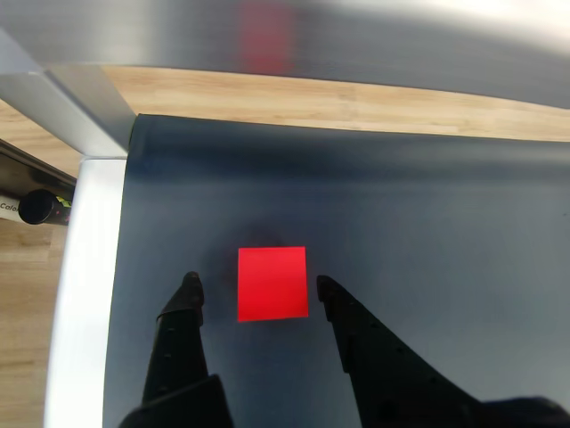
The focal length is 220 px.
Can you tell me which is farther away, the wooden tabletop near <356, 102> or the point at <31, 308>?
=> the wooden tabletop near <356, 102>
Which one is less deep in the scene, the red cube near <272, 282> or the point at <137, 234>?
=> the red cube near <272, 282>
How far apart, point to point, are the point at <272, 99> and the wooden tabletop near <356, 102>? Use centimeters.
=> 42.7 centimeters
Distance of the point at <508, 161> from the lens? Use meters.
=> 0.168 meters
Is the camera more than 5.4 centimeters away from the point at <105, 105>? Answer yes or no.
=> yes
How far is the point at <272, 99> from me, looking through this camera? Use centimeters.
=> 103.7 centimeters
